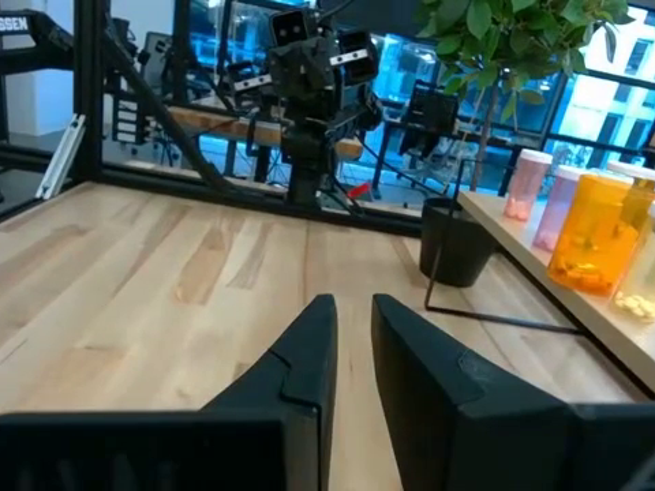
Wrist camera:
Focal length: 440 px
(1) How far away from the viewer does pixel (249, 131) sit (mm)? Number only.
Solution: 1680
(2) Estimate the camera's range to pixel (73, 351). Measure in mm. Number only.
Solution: 344
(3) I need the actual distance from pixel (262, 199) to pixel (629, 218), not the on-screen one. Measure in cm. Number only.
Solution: 57.8
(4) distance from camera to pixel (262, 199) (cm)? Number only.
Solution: 75.1
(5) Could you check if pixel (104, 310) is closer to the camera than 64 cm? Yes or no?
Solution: yes
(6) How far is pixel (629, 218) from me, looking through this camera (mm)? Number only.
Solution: 249
